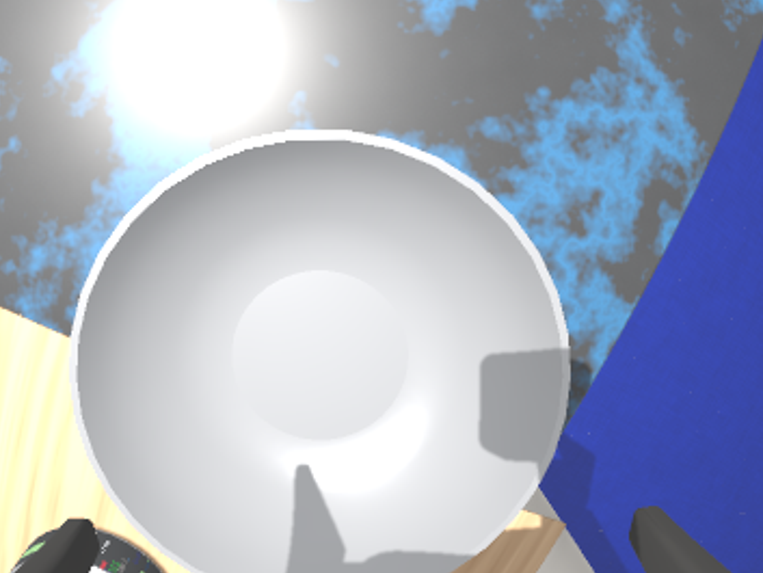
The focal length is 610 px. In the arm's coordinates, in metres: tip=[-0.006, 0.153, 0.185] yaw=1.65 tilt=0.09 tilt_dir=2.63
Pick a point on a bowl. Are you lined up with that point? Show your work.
Bowl: at (318, 368)
Going straight down, the gripper lands at: (342, 335)
Gap right in the image: about -0.010 m
Gap up in the image: about -0.013 m
Image right, in the arm's axes = (cos(yaw), sin(yaw)) = (cos(1.65), sin(1.65)) = (-0.079, 0.997)
Image up, in the arm's axes = (-sin(yaw), cos(yaw)) = (-0.997, -0.079)
Move = gap right * image right + gap up * image up = -0.010 * (-0.079, 0.997) + (-0.013) * (-0.997, -0.079) = (0.014, -0.009) m
Goal = tip + move = (-0.006, 0.153) + (0.014, -0.009) = (0.008, 0.144) m
Length of the move = sqrt(0.014^2 + (-0.009)^2) = 0.017 m
Lined up (within 0.02 m)? 0.017 < 0.02, so yes
